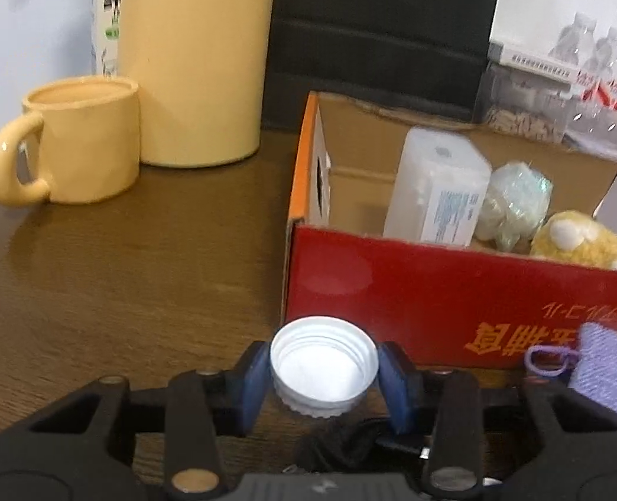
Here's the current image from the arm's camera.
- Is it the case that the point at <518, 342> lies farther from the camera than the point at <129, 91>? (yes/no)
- no
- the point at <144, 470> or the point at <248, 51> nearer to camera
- the point at <144, 470>
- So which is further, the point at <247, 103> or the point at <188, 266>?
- the point at <247, 103>
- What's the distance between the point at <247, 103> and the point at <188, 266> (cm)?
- approximately 18.5 cm
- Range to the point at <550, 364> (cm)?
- approximately 16.5 cm
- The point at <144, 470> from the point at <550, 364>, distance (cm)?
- approximately 16.9 cm
